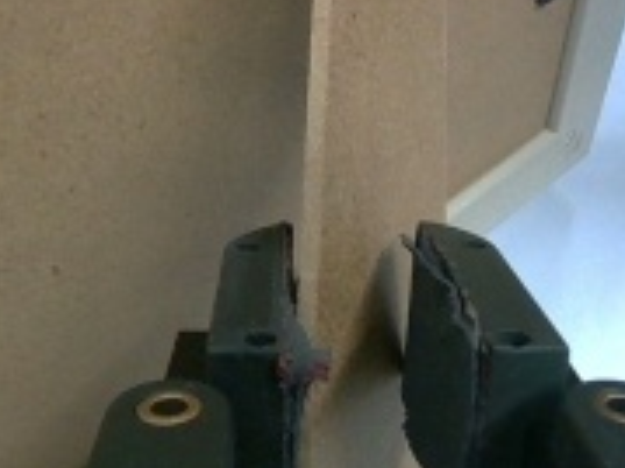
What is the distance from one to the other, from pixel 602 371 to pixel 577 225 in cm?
5.5

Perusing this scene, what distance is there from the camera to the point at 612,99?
0.303 metres

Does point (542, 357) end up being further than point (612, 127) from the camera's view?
No

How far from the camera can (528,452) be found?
0.076 m

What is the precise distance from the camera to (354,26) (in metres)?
0.111

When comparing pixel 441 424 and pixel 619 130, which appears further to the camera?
pixel 619 130

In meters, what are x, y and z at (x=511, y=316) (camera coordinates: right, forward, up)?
(0.021, 0.080, -0.009)

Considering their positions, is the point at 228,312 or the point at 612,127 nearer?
the point at 228,312

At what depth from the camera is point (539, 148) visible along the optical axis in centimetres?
25.6

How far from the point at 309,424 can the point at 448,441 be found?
0.050 ft

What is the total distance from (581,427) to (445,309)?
0.074ft

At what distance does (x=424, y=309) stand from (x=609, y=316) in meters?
0.172

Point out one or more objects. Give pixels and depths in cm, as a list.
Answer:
- stand (378,110): 12.0 cm

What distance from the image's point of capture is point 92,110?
144mm

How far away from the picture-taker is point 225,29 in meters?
0.150

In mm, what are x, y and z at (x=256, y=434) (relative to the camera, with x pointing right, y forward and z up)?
(-6, 76, -20)

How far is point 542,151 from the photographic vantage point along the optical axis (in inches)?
10.16

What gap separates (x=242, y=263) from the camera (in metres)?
0.096
